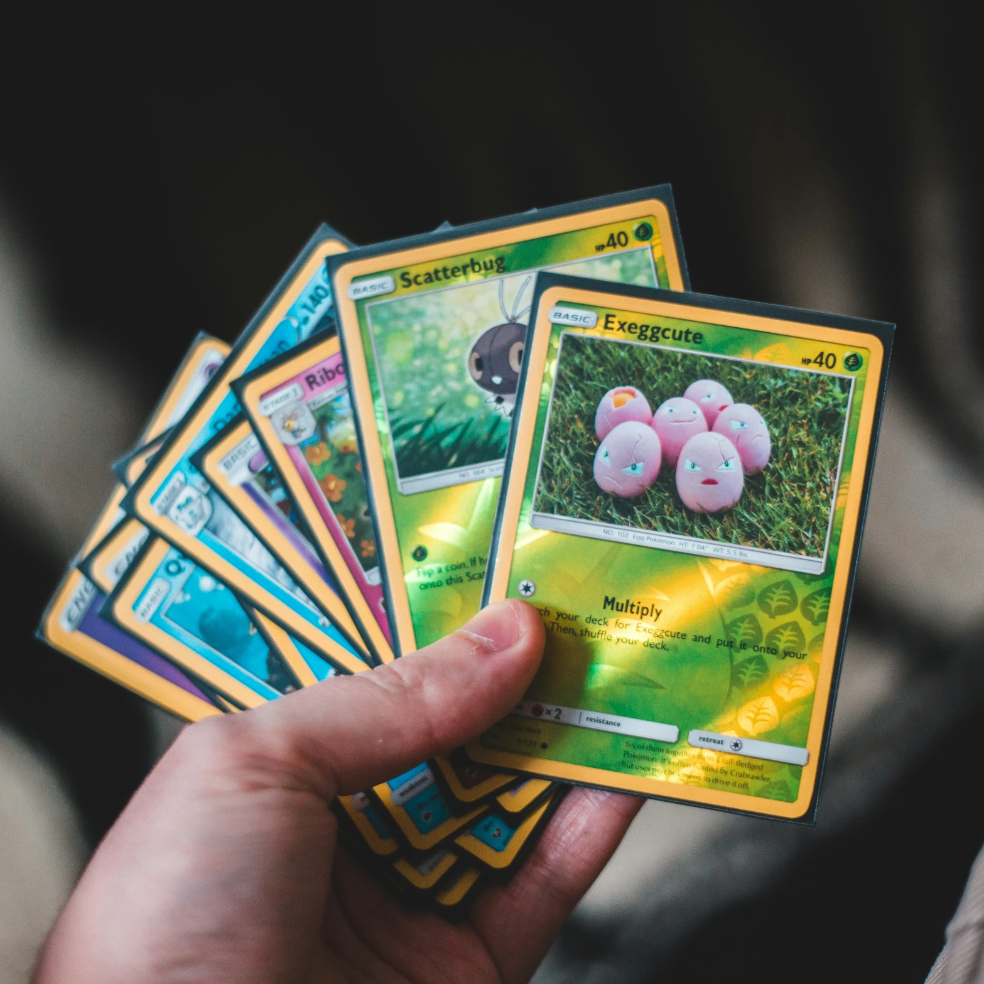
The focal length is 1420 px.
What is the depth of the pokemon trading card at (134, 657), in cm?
29.3
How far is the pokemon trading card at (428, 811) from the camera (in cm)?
25.7
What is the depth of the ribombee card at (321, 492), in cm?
26.7
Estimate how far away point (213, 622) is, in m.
0.283
